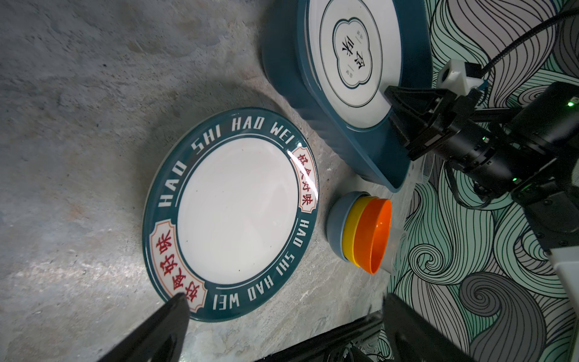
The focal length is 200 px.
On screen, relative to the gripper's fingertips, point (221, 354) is lower.
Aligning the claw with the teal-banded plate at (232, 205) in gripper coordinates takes 2.1 inches to the left and 0.9 inches down.
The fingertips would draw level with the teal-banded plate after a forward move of 4.7 inches.
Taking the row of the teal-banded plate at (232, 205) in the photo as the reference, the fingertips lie below it.
